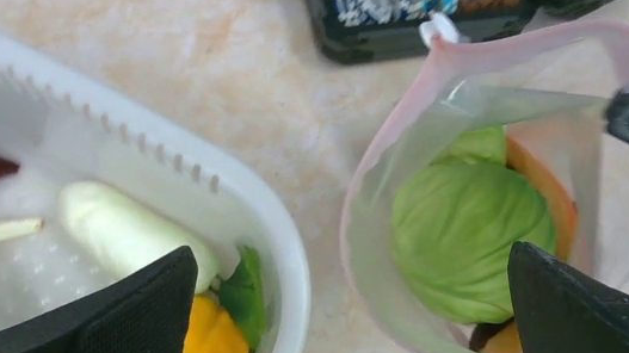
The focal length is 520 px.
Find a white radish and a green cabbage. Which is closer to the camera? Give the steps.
White radish: pixel (117, 229), depth ≈ 35.2 cm
Green cabbage: pixel (468, 205), depth ≈ 27.5 cm
Depths: 27.5 < 35.2
Closer: green cabbage
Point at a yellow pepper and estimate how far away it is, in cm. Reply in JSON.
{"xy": [215, 350], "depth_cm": 33.1}
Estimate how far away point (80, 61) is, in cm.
44.7
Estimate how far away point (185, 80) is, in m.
0.459
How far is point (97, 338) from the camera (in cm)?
9.0
